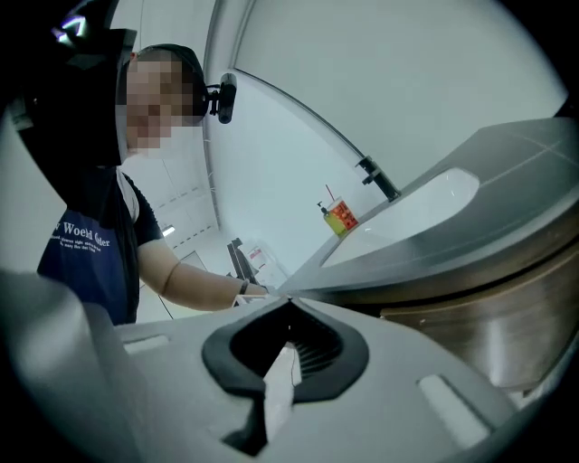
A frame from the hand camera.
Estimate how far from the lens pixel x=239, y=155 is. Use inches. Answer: I'd say 46.9 in.
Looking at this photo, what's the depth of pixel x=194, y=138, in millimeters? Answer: Close to 1330 mm.
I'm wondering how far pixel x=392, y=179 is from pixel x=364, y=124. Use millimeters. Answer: I'd say 313 mm.
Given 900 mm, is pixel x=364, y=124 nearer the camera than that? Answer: yes
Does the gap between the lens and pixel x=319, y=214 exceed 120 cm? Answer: no
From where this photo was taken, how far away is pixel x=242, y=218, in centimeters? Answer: I'd say 200.4 cm.
